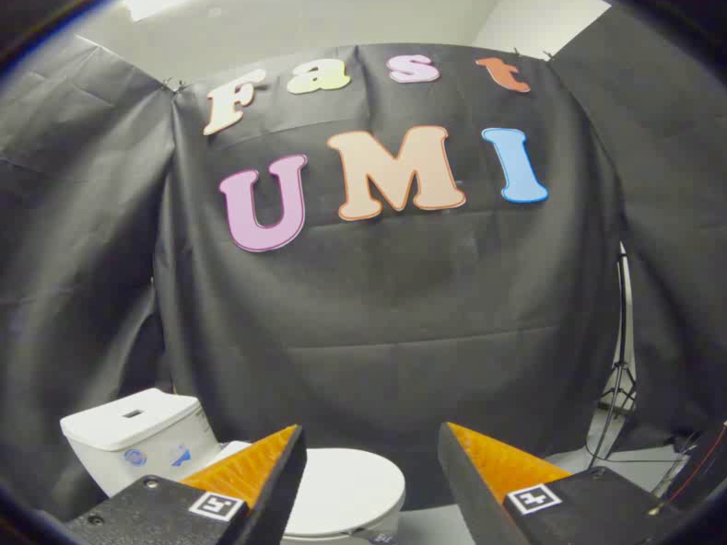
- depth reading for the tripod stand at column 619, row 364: 75 centimetres
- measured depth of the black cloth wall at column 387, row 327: 78 centimetres
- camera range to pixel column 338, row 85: 94 centimetres
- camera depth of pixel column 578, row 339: 72 centimetres
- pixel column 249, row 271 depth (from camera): 86 centimetres
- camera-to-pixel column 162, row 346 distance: 77 centimetres
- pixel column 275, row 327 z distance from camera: 82 centimetres
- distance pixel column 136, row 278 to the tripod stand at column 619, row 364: 174 centimetres
